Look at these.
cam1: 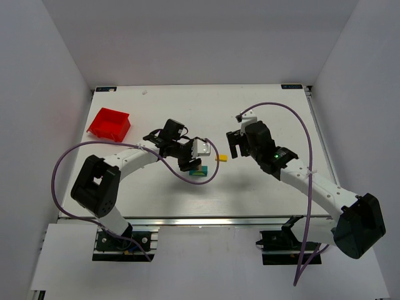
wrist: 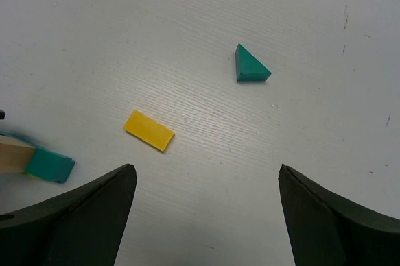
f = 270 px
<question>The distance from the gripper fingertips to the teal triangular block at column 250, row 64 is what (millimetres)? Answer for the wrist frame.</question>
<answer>181 millimeters</answer>
